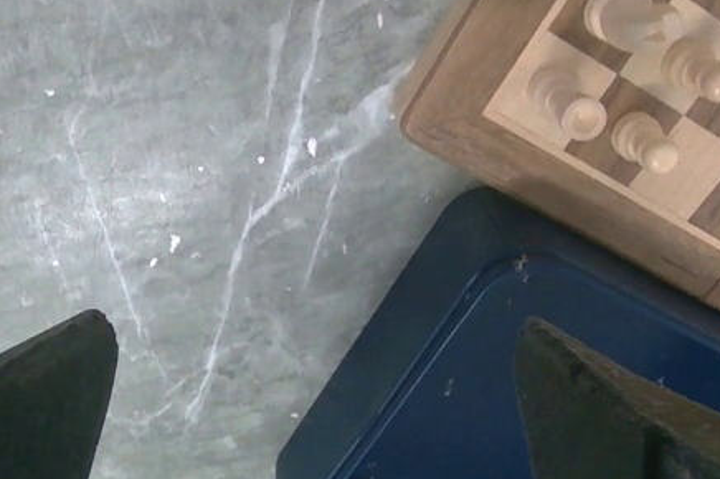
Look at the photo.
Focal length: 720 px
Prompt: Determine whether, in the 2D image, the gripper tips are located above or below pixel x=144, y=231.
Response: In the 2D image, the gripper tips are below pixel x=144, y=231.

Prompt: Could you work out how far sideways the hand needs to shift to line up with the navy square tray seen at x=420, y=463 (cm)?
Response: Roughly 4.4 cm to the right for the navy square tray seen at x=420, y=463.

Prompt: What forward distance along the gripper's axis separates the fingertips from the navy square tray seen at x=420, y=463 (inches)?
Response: Roughly 2.1 in.

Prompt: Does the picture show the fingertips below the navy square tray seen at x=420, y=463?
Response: No.

